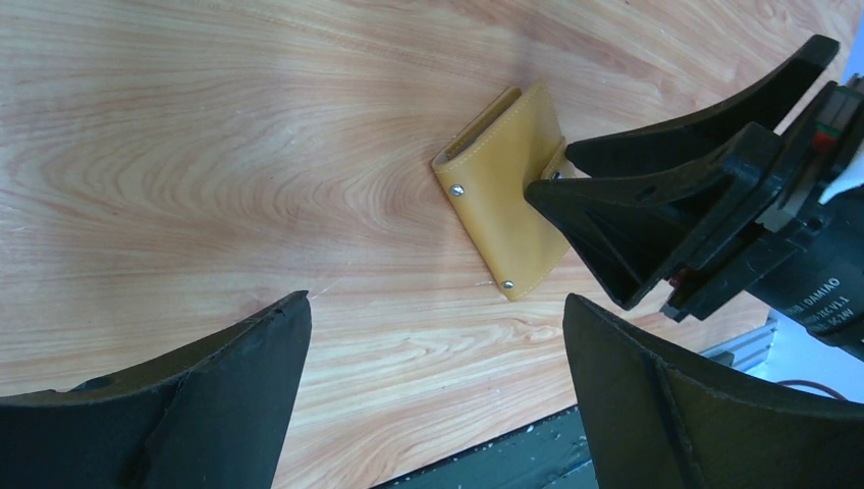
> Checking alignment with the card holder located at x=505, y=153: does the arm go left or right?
Right.
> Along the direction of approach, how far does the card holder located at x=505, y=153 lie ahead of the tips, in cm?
9.9 cm.
